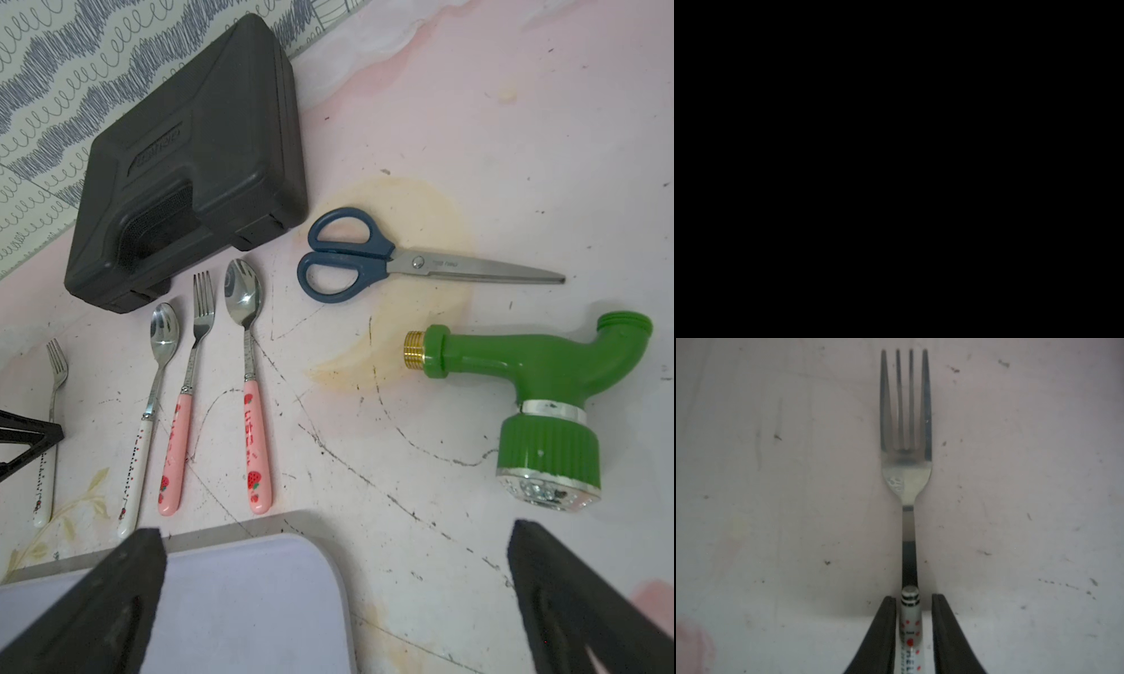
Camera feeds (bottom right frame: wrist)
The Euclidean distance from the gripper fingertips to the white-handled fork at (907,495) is 51 millimeters.
